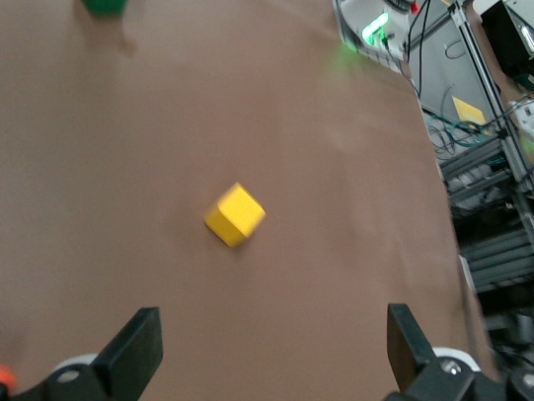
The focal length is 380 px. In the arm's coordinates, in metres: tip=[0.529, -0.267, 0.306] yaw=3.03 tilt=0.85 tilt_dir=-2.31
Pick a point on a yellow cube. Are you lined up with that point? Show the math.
Yellow cube: pixel (236, 213)
Going straight down, the gripper lands at: (121, 370)
Offset right in the picture: about 0.093 m
Offset up in the picture: about 0.178 m
Picture right, in the arm's axes = (cos(yaw), sin(yaw)) = (cos(3.03), sin(3.03)) = (-0.994, 0.111)
Picture up, in the arm's axes = (-sin(yaw), cos(yaw)) = (-0.111, -0.994)
Move = offset right * picture right + offset up * picture up = 0.093 * (-0.994, 0.111) + 0.178 * (-0.111, -0.994) = (-0.112, -0.167) m
Goal = tip + move = (0.529, -0.267) + (-0.112, -0.167) = (0.417, -0.434) m
Distance to move = sqrt((-0.112)^2 + (-0.167)^2) = 0.201 m
Lined up (within 0.02 m)? 0.201 >= 0.02, so no
